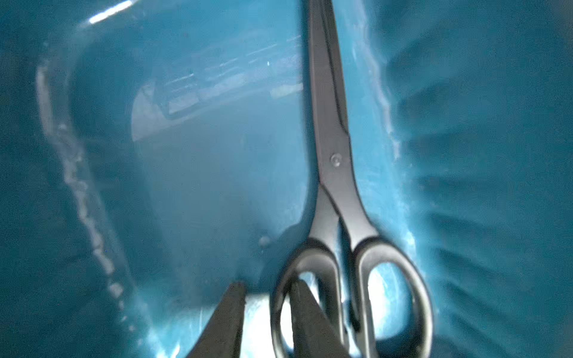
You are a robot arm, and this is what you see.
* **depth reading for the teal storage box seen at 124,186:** 8.9 cm
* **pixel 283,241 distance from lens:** 9.4 cm
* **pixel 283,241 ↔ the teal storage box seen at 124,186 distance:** 7.5 cm
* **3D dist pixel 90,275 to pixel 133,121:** 6.9 cm
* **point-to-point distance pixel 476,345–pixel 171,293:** 14.0 cm
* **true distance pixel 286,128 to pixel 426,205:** 6.7 cm
